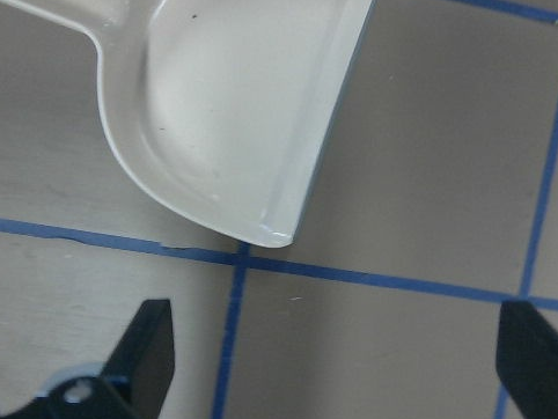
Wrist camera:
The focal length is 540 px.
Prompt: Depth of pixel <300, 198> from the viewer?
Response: 0.422 metres

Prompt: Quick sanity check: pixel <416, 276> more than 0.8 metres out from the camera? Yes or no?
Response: no

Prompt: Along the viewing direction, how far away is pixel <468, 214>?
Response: 0.443 metres

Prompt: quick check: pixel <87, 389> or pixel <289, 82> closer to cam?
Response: pixel <87, 389>

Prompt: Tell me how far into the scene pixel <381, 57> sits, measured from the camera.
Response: 0.426 metres

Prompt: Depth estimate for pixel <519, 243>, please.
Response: 0.450 metres

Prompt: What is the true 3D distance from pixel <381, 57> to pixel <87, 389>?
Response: 0.380 metres

